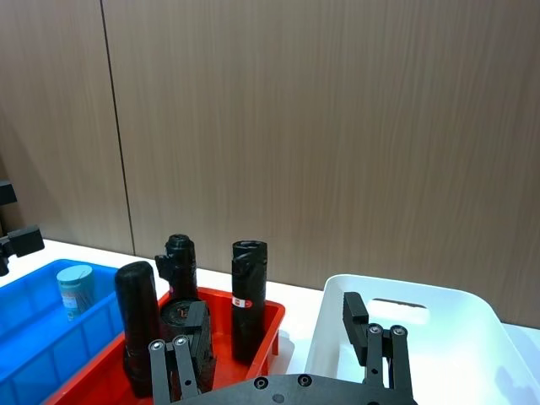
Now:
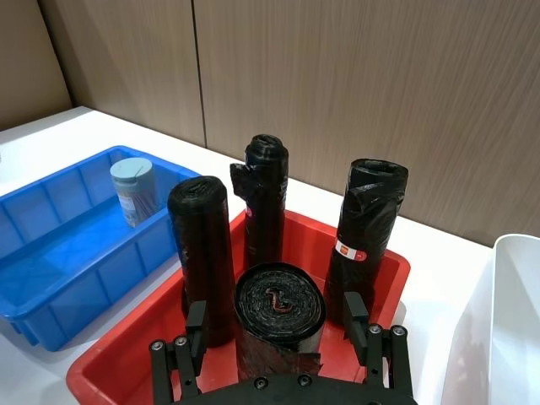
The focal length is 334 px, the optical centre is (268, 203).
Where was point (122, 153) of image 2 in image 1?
[64, 264]
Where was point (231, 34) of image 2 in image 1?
[151, 170]
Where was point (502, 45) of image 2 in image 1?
[317, 168]
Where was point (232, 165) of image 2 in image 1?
[156, 257]
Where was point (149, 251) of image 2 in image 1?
[93, 335]
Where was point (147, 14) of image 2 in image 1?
[84, 159]
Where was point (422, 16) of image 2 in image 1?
[272, 154]
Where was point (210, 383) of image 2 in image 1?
out of view
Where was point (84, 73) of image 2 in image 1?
[21, 206]
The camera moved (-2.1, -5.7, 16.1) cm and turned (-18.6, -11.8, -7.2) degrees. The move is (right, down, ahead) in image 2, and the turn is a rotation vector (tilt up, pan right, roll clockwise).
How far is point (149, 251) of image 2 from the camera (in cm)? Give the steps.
In image 1: (93, 335)
Lens distortion: small
With the camera's turn undone = (93, 335) rotated by (18.6, 11.8, 7.2) degrees = (174, 199)
Disparity in y = 199 − 251 = -52 px
Pixels from centre = 199 − 203 = -4 px
Depth = (focal length × move down − pixels from centre × move ahead) / disparity = (334 × (-5.7) − (-4) × 16.1) / (-52) = (-1903.8 − (-64.4)) / (-52) = -1839.4 / (-52) = 35.4 cm
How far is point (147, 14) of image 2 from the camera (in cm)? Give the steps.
In image 1: (84, 159)
Lens distortion: small
With the camera's turn undone = (84, 159) rotated by (18.6, 11.8, 7.2) degrees = (165, 29)
Disparity in x = 165 − 147 = 18 px
Pixels from centre = 165 − 268 = -103 px
Depth = (focal length × move right − pixels from centre × move ahead) / disparity = (334 × (-2.1) − (-103) × 16.1) / 18 = (-701.4 − (-1658.3)) / 18 = 956.9 / 18 = 53.2 cm
